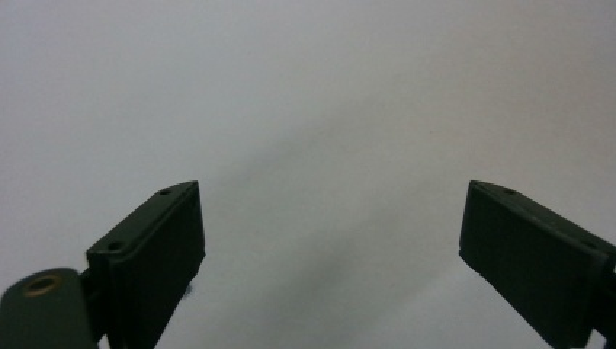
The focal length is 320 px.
For this image, determine the depth of the spot at pixel (329, 19). No need to be exact. Answer: Approx. 245 millimeters
does the camera sit more than 220 millimeters from the spot at pixel (347, 199)
Return a boolean. Answer: False
Tell me which of the spot at pixel (573, 25) and the spot at pixel (225, 220) sits nearer to the lens. Answer: The spot at pixel (225, 220)
Give the 3D distance separating the spot at pixel (329, 19) and the spot at pixel (146, 131). No need to be exact. Answer: Approx. 158 millimeters
Tell me how far it is between the spot at pixel (573, 25) and the spot at pixel (66, 189). No need to be exact. Answer: Approx. 354 millimeters
Depth ordering question: the spot at pixel (66, 189) in front of the spot at pixel (119, 278) relative to the camera? Return a boolean. Answer: False
Work out how far the spot at pixel (225, 220) is from the spot at pixel (347, 199). No need to be exact. Answer: Approx. 67 millimeters
Work out how far the spot at pixel (146, 131) is from the camera's viewpoint. No need to be exact. Answer: Approx. 203 millimeters
